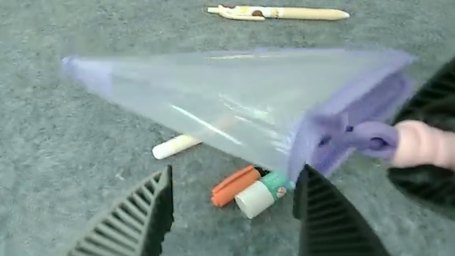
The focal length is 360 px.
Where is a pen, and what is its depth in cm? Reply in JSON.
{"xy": [239, 13], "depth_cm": 38.0}
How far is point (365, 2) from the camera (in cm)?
39.2
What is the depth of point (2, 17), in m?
0.394
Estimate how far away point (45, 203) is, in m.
0.280
